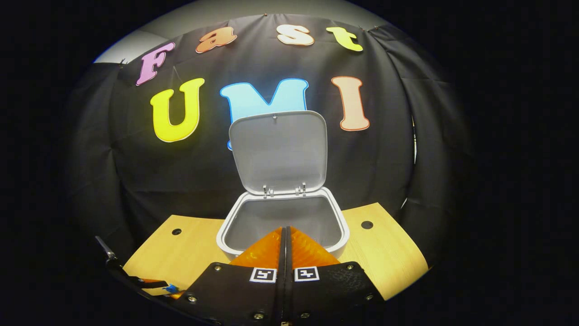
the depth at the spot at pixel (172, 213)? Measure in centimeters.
~56.0 centimeters.
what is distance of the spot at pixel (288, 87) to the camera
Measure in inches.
~18.9 inches.
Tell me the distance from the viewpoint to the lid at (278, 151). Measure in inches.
~11.0 inches.
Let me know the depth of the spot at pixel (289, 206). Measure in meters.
~0.330 meters.
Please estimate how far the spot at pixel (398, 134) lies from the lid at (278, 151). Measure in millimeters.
~675 millimeters.
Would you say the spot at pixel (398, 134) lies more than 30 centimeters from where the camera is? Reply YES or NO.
YES.
